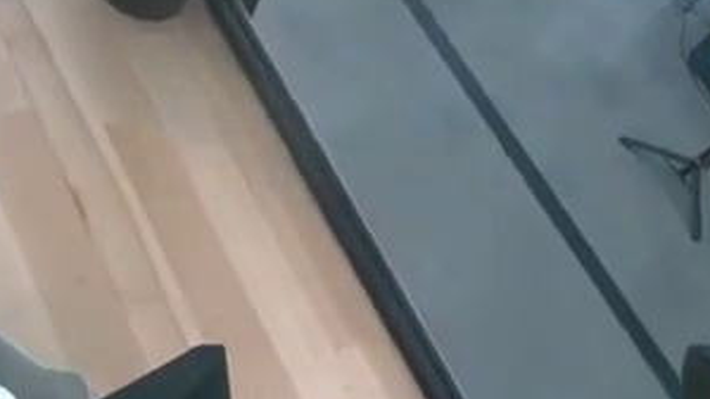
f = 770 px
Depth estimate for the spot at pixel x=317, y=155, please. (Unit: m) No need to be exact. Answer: 0.70 meters, roughly.
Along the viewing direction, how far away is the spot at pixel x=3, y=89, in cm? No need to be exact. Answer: Depth: 62 centimeters.
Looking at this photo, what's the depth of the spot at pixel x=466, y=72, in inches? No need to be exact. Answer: Maybe 92 inches.
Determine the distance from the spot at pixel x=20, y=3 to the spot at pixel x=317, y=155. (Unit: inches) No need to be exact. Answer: That's roughly 11 inches.
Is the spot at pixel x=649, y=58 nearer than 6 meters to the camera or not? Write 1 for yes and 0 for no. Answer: 1
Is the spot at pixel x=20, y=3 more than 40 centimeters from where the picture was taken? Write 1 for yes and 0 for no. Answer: 1
